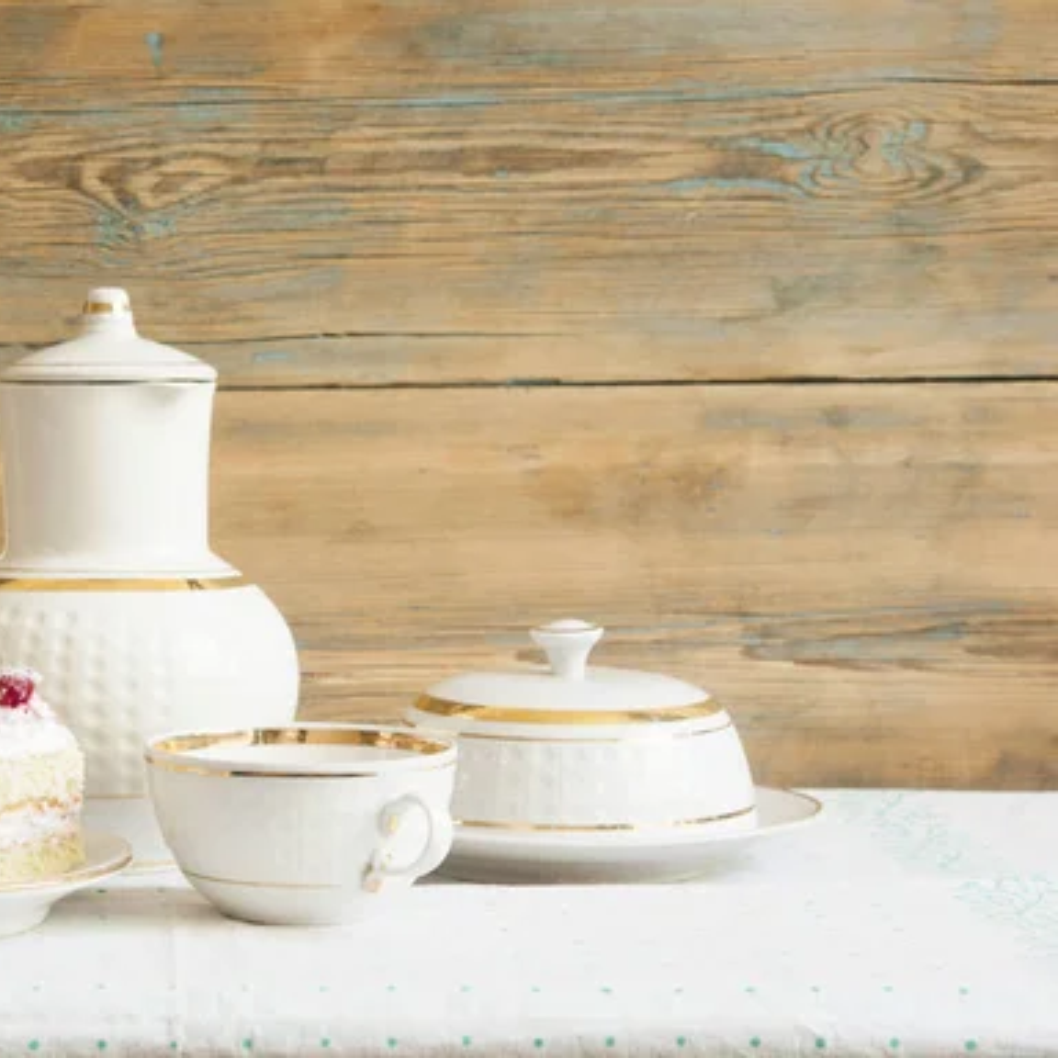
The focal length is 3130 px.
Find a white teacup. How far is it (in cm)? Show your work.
Location: (304, 816)
Endpoints: (158, 814), (447, 819)
Size in pixels = sqrt((447 - 158)^2 + (819 - 814)^2) = 289 px
Actual size ≈ 9.9 cm
Depth = focal length * actual size / size in pixels = 3130 * 9.9 / 289 = 107.2 cm
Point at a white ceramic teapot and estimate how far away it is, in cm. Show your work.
Location: (114, 560)
Endpoints: (86, 301), (163, 858)
Size in pixels = sqrt((163 - 86)^2 + (858 - 301)^2) = 562 px
Actual size ≈ 21.8 cm
Depth = focal length * actual size / size in pixels = 3130 * 21.8 / 562 = 121.4 cm
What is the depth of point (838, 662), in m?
1.498
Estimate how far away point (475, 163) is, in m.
1.479
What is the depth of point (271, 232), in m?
1.478
